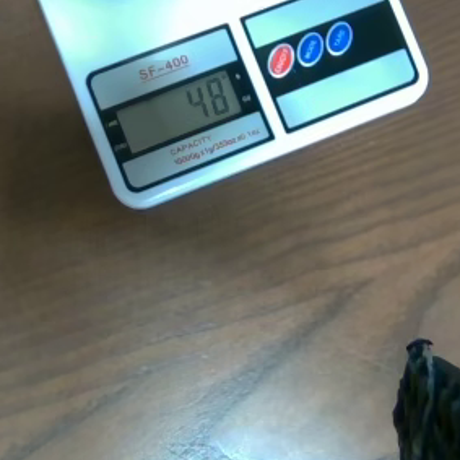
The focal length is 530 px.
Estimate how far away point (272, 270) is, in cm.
23.3
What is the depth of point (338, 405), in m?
0.224
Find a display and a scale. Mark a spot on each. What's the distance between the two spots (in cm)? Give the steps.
Display: pixel (189, 108), depth ≈ 22.7 cm
Scale: pixel (241, 51), depth ≈ 23.2 cm
Difference across the image ≈ 3.5 cm
Depth difference = 23.2 - 22.7 = 0.5 cm
Total distance = sqrt(difference across the image^2 + depth difference^2) = sqrt(3.5^2 + 0.5^2) = 3.5 cm
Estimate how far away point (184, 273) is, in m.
0.230
